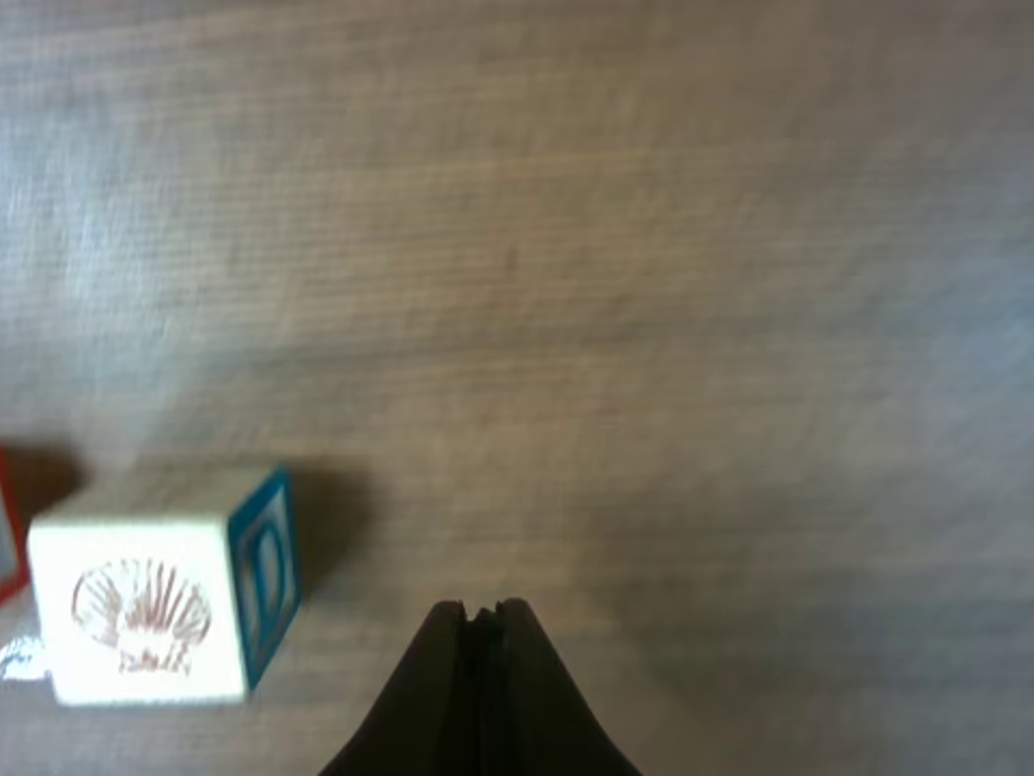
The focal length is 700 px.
Q: How wide does the red shell drawing at (143, 611) measure?
A: 0.020 m.
Q: I'm curious how wide the baseball cube at (166, 550) is.
A: 0.041 m.
Q: distance camera the red shell drawing at (143, 611)
A: 0.105 m.
Q: Measure how far the baseball cube at (166, 550) and the red shell drawing at (143, 611) are from each other.
A: 0.011 m.
